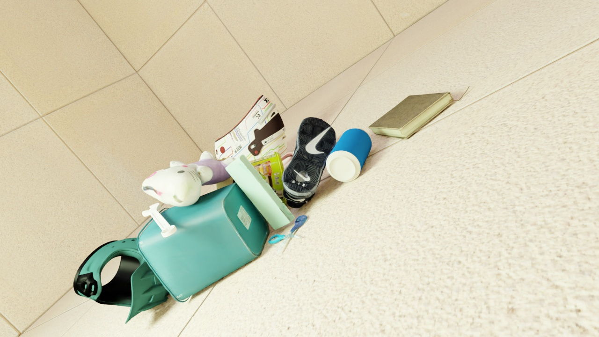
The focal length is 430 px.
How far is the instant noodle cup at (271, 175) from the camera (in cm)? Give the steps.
Edges: (251, 161), (285, 202)
Physical size across the view: about 14.1 cm
Apparent size = sqrt((285 - 251)^2 + (202 - 161)^2) = 53 px
Depth = focal length * physical size / apparent size = 430 * 14.1 / 53 = 114.4 cm
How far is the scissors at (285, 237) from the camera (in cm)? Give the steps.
Edges: (270, 244), (307, 216)
Physical size across the view: about 9.9 cm
Apparent size = sqrt((307 - 270)^2 + (244 - 216)^2) = 46 px
Depth = focal length * physical size / apparent size = 430 * 9.9 / 46 = 92.5 cm
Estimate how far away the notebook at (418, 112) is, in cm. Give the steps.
Edges: (369, 127), (456, 100)
Physical size across the view: about 22.2 cm
Apparent size = sqrt((456 - 369)^2 + (127 - 100)^2) = 91 px
Depth = focal length * physical size / apparent size = 430 * 22.2 / 91 = 104.9 cm
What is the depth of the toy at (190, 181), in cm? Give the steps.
Edges: (161, 202), (232, 158)
Physical size across the view: about 19.5 cm
Apparent size = sqrt((232 - 161)^2 + (202 - 158)^2) = 84 px
Depth = focal length * physical size / apparent size = 430 * 19.5 / 84 = 99.8 cm
